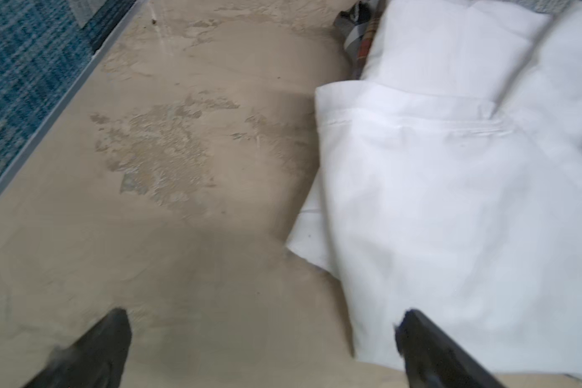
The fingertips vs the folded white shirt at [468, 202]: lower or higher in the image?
lower
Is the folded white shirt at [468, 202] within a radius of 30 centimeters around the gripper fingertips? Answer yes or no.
yes
